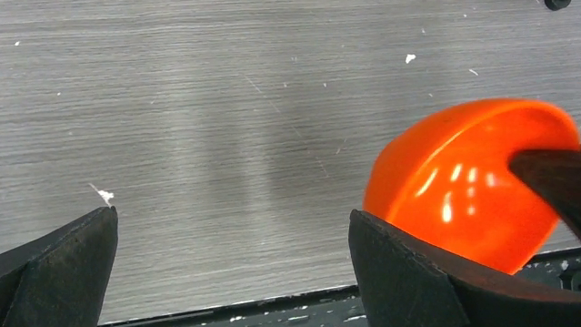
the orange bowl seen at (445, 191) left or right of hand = right
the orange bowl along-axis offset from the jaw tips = 0.04 meters
